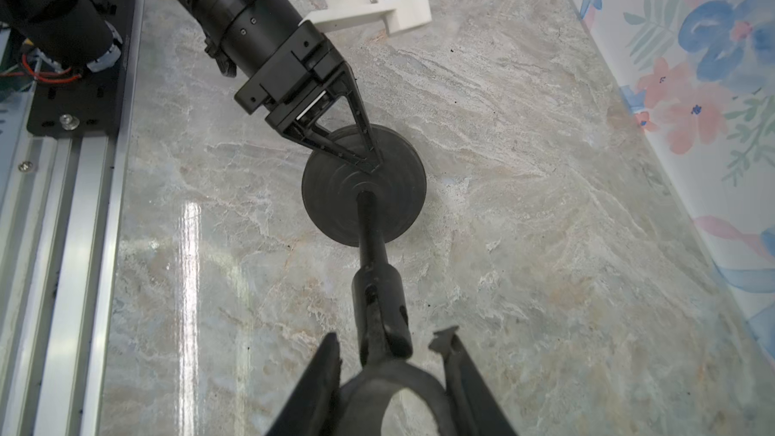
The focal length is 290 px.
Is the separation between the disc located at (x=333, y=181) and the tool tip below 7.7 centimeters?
Nope.
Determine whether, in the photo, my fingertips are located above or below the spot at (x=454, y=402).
Above.
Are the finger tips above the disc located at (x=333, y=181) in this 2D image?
Nope.
